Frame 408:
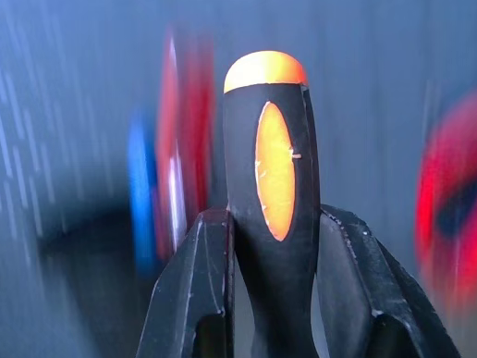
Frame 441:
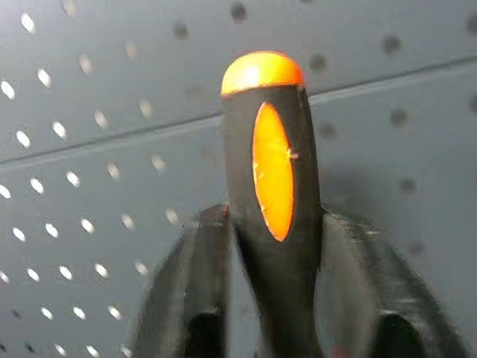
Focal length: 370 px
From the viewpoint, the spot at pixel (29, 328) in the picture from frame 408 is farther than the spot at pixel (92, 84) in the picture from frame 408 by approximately 48 millimetres.
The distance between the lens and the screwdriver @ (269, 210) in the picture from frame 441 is 92 millimetres.
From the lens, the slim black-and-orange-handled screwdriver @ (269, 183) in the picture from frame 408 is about 87 millimetres away.
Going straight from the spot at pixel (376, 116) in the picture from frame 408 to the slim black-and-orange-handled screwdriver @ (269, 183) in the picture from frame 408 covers 129 millimetres.
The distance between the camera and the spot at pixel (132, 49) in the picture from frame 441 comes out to 149 millimetres.
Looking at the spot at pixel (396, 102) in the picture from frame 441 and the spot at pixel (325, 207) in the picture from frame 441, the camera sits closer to the spot at pixel (325, 207) in the picture from frame 441.
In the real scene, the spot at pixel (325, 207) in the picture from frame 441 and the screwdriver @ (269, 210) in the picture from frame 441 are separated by 18 millimetres, point to point.
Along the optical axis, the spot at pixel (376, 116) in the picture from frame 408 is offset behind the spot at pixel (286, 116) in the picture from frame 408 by 105 millimetres.
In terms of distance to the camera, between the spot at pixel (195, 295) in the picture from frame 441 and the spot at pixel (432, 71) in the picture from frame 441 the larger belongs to the spot at pixel (432, 71) in the picture from frame 441.
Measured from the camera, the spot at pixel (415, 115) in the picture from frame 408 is 187 millimetres away.
